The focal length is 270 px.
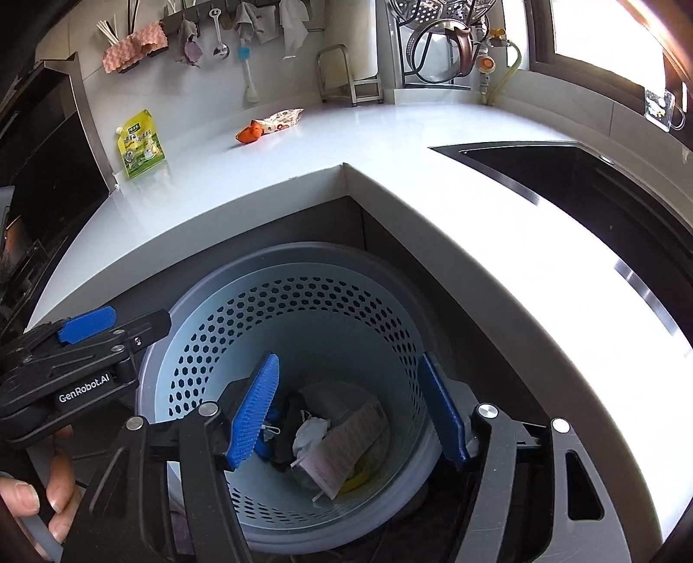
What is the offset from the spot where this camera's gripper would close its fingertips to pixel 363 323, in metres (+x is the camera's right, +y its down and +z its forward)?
(0.016, -0.006, 0.167)

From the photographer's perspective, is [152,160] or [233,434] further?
[152,160]

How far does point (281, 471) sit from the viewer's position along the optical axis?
1.028 ft

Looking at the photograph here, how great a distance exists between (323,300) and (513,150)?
315 millimetres

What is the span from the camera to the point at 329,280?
0.278m

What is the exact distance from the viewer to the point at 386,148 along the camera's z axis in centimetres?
25.4

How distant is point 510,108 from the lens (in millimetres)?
481

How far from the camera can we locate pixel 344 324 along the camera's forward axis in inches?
12.46

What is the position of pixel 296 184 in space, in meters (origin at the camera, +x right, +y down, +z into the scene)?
(-0.048, -0.103, 0.231)

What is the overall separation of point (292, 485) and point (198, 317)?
0.813ft

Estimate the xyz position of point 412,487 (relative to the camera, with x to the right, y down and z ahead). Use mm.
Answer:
(35, 105, 115)

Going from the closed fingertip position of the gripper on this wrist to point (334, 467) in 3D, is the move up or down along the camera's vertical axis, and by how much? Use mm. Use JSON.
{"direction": "down", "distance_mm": 161}

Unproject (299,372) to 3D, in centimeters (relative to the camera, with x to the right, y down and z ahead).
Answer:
(-7.4, 11.7, 39.0)

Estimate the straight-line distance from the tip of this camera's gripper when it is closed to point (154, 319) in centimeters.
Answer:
12.2

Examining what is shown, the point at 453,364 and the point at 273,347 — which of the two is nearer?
the point at 453,364

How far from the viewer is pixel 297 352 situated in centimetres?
36.3

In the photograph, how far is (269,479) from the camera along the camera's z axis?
0.276m

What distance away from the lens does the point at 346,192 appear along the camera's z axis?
0.256 m

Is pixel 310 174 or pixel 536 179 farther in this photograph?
pixel 536 179

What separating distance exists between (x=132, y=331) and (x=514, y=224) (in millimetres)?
240

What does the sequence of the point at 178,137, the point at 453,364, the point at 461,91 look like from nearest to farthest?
the point at 453,364, the point at 461,91, the point at 178,137

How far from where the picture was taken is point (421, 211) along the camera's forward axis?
0.527 feet

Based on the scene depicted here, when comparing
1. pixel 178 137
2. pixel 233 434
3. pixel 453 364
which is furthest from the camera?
pixel 178 137

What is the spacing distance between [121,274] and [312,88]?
0.724 m

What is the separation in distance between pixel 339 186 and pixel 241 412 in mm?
228

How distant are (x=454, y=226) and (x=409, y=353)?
12.6 centimetres

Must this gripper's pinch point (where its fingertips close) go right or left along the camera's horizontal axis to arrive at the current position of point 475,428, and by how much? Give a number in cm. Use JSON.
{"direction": "right", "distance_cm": 3.8}
